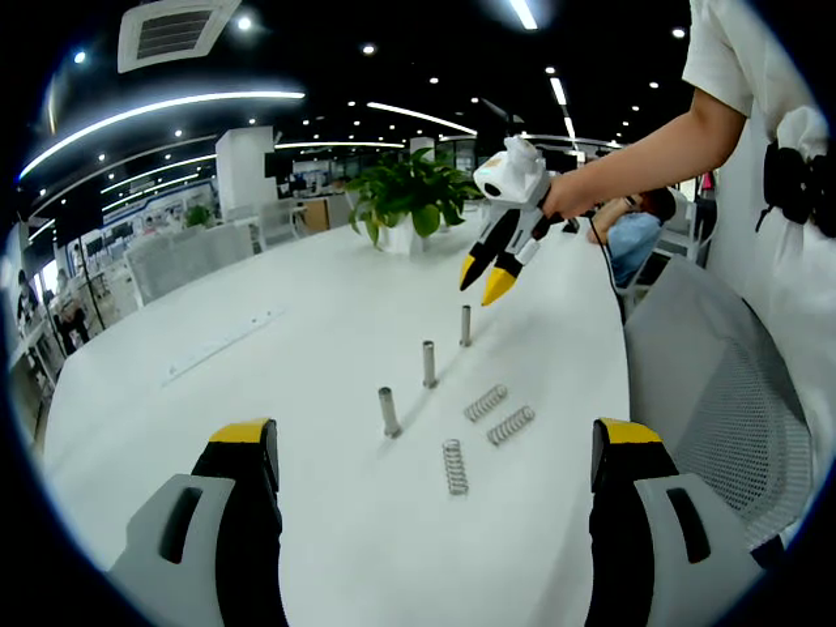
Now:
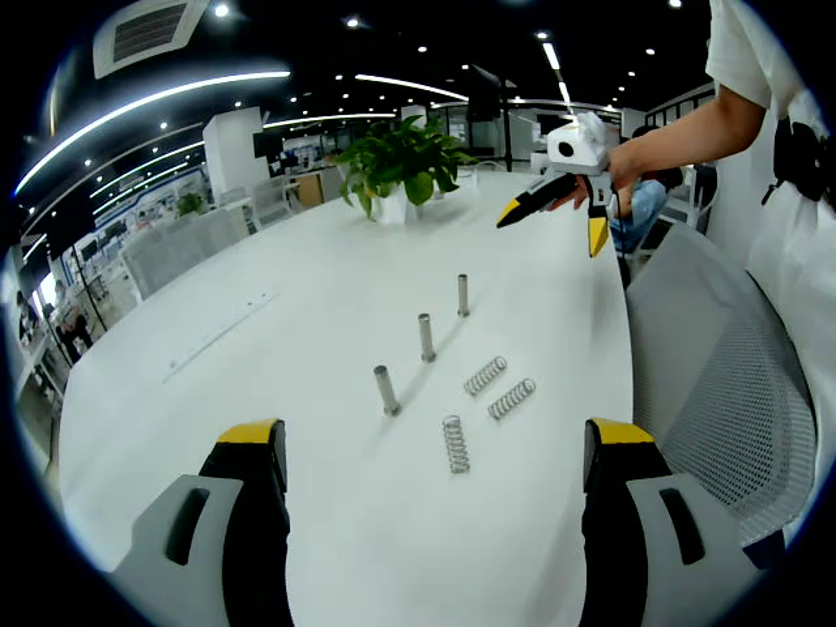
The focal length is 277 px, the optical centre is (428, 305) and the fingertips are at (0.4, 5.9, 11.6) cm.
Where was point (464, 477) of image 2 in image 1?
[462, 498]
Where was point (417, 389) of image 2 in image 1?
[418, 414]
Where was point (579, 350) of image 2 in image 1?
[578, 381]
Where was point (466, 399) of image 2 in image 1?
[467, 424]
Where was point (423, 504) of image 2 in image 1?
[421, 523]
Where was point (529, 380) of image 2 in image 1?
[528, 408]
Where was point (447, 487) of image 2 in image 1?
[445, 509]
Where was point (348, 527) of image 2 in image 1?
[343, 541]
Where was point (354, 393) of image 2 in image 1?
[356, 413]
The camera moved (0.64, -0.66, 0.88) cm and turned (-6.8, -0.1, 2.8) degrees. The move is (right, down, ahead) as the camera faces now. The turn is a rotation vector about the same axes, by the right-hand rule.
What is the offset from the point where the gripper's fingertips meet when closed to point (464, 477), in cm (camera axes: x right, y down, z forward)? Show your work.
Same point in image 1: (462, 498)
Lens distortion: too large to triangulate
Depth by eye: about 19.0 cm
Right of the camera: about 2.8 cm
Down from the camera: about 13.8 cm
From the fingertips = (right, down, depth) - fingertips = (2.8, 13.8, 19.0) - (0.4, 5.9, 11.6) = (2.4, 7.9, 7.4) cm
Would closing now pinch that exact spot? no
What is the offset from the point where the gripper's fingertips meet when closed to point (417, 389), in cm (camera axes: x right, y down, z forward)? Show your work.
Same point in image 1: (418, 414)
Lens distortion: too large to triangulate
Depth by eye: about 27.4 cm
Right of the camera: about -1.2 cm
Down from the camera: about 8.7 cm
From the fingertips = (right, down, depth) - fingertips = (-1.2, 8.7, 27.4) - (0.4, 5.9, 11.6) = (-1.6, 2.8, 15.8) cm
Would closing now pinch that exact spot? no
